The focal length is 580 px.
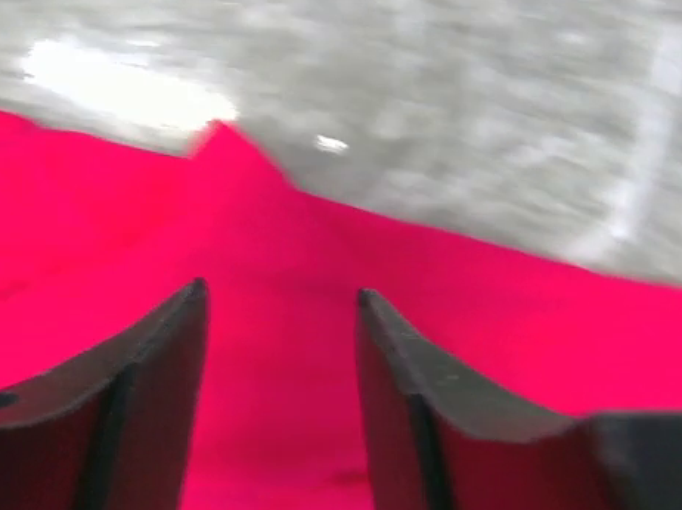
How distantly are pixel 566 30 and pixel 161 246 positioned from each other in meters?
0.199

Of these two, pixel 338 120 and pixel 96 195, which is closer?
pixel 96 195

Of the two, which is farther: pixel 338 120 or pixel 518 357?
pixel 518 357

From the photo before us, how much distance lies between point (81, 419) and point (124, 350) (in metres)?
0.030

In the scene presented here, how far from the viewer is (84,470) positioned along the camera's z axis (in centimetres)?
6.9

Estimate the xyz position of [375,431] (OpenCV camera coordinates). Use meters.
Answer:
(0.006, 0.034, 0.113)

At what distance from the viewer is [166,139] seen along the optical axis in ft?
0.752

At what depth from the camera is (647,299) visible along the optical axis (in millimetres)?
284

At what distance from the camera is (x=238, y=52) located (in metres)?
0.229

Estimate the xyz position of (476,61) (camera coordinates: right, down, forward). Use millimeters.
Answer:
(58, -84, 251)

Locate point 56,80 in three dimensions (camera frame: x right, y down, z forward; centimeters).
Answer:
(-11.2, -6.9, 21.7)

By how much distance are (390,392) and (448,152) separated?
0.178 metres

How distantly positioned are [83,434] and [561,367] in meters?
0.251

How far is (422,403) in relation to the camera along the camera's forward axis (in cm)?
7.9

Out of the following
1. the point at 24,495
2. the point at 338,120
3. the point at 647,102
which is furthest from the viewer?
the point at 647,102

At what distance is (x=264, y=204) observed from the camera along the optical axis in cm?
23.7

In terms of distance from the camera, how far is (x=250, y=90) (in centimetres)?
23.3

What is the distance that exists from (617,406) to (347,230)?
16.0 cm

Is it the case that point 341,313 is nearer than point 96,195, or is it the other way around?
point 96,195

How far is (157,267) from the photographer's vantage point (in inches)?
9.06

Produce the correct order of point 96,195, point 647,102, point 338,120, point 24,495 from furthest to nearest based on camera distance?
point 647,102
point 338,120
point 96,195
point 24,495

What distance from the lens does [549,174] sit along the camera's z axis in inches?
10.53

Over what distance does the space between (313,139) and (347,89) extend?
0.025m
